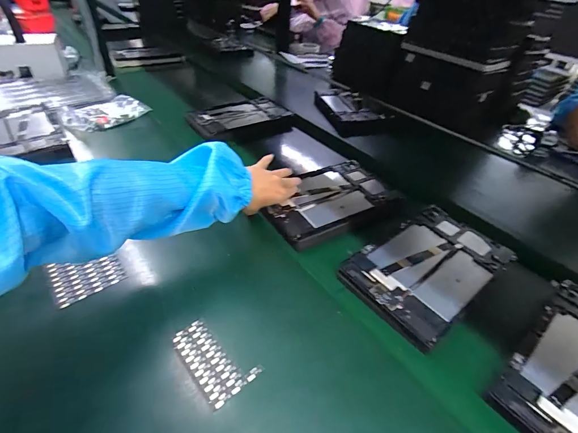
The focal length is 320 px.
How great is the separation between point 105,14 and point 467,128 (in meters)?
1.95

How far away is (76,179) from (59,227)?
4.6 centimetres

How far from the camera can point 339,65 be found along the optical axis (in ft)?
3.74

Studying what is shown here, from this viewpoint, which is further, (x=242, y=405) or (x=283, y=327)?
(x=283, y=327)

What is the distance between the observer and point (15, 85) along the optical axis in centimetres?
89.1

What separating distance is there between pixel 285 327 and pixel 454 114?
0.98 metres

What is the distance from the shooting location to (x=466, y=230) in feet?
1.68

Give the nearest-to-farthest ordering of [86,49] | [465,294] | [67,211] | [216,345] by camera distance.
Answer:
[67,211]
[216,345]
[465,294]
[86,49]

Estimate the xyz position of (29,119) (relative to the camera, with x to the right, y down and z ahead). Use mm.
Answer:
(-579, -216, 705)

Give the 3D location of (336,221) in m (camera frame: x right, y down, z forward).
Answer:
(0.077, 0.008, 0.512)

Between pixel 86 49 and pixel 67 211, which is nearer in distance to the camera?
pixel 67 211

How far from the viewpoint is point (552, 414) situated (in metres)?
0.31

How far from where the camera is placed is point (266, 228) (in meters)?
0.49

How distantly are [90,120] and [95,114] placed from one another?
34mm

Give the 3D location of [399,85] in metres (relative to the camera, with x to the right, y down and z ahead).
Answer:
(0.383, -0.454, 1.099)

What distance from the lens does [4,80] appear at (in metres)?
0.90

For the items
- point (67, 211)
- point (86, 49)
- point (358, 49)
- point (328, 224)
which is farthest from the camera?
point (86, 49)

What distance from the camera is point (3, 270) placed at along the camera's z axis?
22.8 centimetres

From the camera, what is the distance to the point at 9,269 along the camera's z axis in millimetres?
234

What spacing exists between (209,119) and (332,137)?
305 millimetres

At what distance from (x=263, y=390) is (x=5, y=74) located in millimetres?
1141

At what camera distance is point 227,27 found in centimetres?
171.2

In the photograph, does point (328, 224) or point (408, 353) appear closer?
point (408, 353)
